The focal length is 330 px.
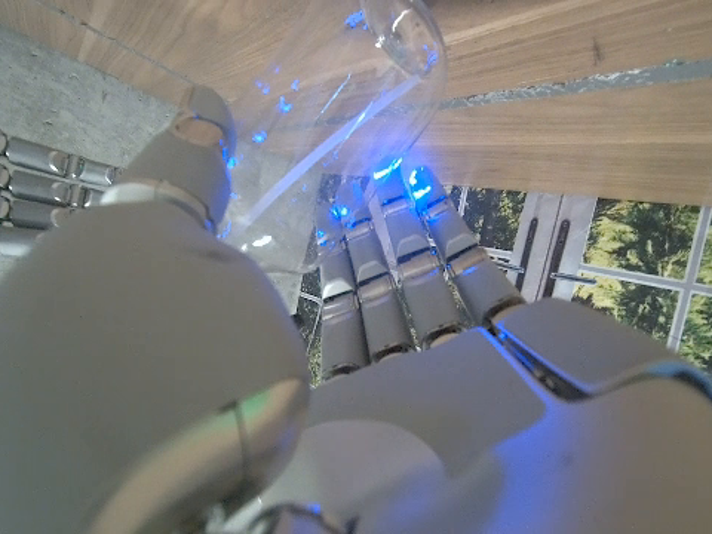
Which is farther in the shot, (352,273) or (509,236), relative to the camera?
(509,236)

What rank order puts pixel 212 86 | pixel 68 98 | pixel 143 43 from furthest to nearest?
pixel 68 98 > pixel 212 86 > pixel 143 43

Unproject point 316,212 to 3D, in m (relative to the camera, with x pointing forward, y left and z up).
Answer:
(0.145, 0.016, 0.021)

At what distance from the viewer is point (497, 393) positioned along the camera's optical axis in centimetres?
6.1

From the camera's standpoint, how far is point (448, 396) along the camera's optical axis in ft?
0.208

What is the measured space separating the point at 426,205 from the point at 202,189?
0.087 meters

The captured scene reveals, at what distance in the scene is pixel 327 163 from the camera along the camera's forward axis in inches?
5.40

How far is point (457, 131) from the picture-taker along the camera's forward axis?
0.385 m

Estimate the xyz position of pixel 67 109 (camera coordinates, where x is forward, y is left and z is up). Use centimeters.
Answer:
(63.0, 50.0, 25.3)

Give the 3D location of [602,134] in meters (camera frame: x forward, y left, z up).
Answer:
(0.288, -0.226, 0.111)

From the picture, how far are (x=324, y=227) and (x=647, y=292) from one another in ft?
1.450

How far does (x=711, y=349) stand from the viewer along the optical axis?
1.092 feet

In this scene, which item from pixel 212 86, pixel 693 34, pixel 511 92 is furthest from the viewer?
pixel 212 86

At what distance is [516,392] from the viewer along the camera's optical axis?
60mm

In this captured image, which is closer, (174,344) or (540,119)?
(174,344)

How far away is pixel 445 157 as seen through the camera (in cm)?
48.7

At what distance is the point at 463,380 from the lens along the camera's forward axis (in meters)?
0.065

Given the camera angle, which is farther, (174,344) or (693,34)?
(693,34)

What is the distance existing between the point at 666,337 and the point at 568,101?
29.5 cm

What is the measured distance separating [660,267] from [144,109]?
0.900 meters

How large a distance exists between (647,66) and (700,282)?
11.33 inches

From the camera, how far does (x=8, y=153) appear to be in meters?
0.253

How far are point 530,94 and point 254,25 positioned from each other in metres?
0.254
